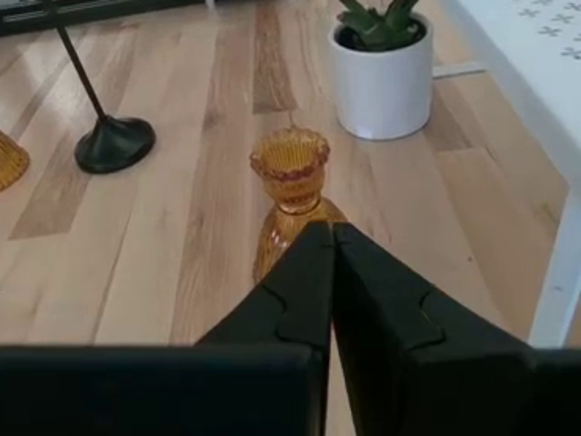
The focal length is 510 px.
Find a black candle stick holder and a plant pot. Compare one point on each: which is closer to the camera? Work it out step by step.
Black candle stick holder: pixel (115, 145), depth ≈ 41.0 cm
Plant pot: pixel (381, 79), depth ≈ 35.4 cm
Compare the depths: 35.4 < 41.0
Closer to the camera: plant pot
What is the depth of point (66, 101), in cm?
51.0
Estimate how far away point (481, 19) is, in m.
0.185
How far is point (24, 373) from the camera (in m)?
0.035
